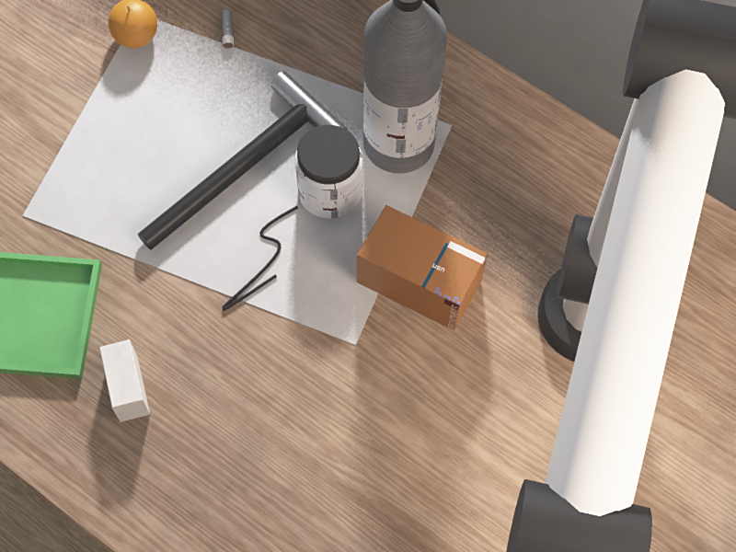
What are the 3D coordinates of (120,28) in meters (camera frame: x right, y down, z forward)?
(-0.305, -0.305, 1.576)

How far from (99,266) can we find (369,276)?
1.038 feet

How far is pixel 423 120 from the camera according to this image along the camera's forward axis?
4.754 ft

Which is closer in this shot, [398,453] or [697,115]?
[697,115]

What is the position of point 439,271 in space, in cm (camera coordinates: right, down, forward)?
(7.9, -0.5, 141.6)

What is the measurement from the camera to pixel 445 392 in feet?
4.746

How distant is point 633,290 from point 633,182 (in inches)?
3.56

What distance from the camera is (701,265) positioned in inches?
59.47

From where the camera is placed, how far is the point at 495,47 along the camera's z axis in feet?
6.471

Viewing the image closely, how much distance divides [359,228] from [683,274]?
57.8 cm

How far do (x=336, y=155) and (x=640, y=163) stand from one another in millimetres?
499

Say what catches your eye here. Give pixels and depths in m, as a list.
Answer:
- jar (328, 171): 1.440 m

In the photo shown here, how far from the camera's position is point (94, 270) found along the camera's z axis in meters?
1.485

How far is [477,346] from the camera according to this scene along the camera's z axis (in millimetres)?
1469

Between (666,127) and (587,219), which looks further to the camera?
(587,219)

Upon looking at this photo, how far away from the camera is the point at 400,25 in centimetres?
130.8

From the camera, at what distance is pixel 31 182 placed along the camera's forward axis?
1546mm

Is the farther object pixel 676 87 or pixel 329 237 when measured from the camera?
pixel 329 237
